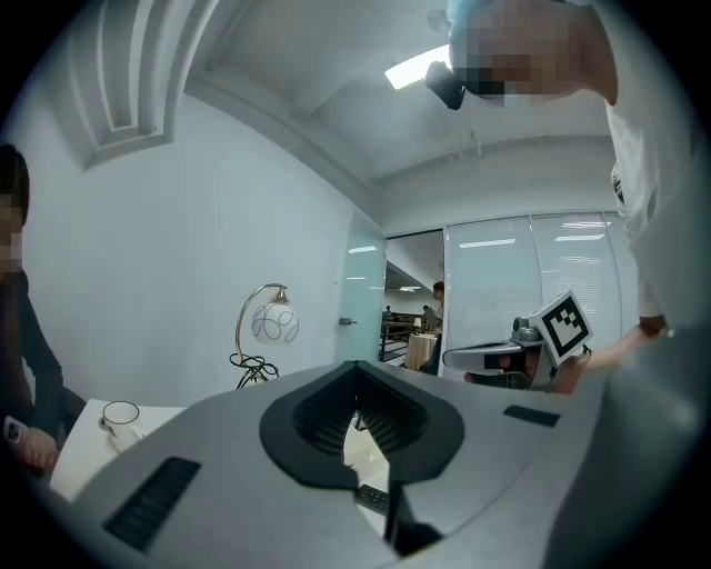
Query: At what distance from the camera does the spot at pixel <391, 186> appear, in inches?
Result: Approximately 108.3 in.
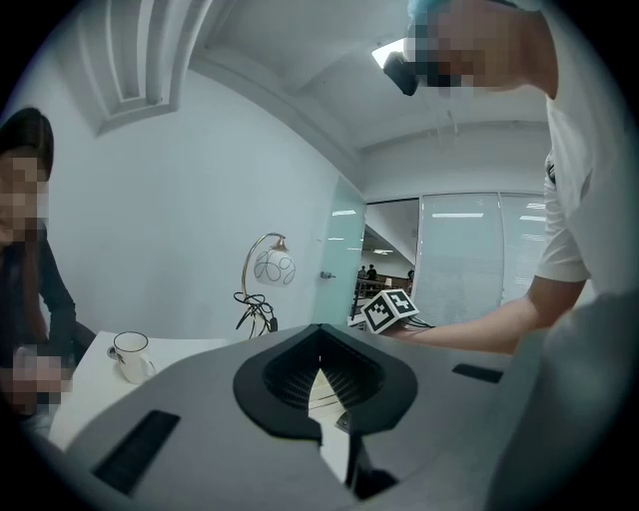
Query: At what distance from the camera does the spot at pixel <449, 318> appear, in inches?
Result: Approximately 55.1 in.
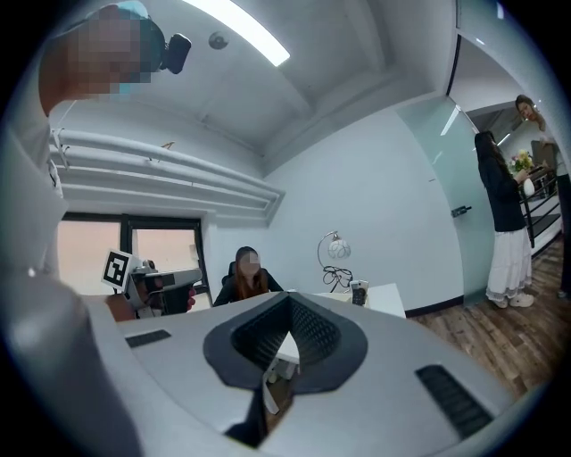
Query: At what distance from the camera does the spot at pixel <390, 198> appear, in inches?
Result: Approximately 48.4 in.
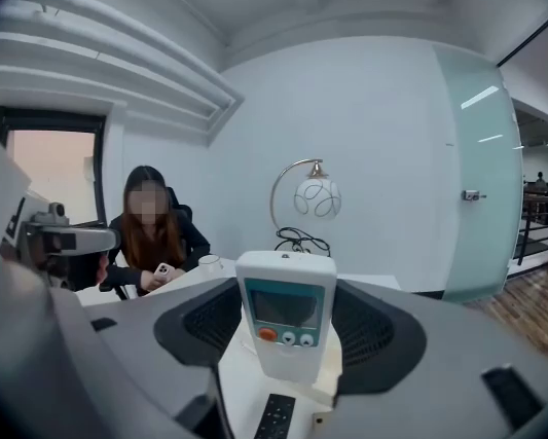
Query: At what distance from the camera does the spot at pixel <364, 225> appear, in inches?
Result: Approximately 43.3 in.
